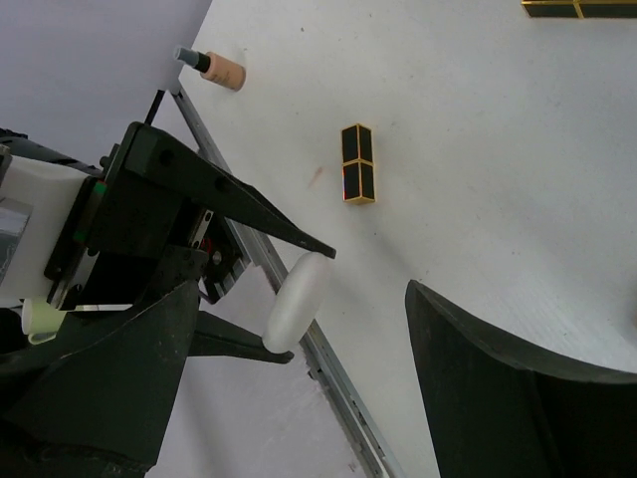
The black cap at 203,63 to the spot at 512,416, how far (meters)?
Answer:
Approximately 0.550 meters.
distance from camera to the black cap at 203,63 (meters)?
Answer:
Approximately 0.510 meters.
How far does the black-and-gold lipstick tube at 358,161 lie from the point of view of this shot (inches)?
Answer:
Approximately 14.6 inches.
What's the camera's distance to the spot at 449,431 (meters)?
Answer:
Approximately 0.100 meters.
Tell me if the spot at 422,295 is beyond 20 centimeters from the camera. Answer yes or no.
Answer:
No.
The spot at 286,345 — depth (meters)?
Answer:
Approximately 0.210 meters.
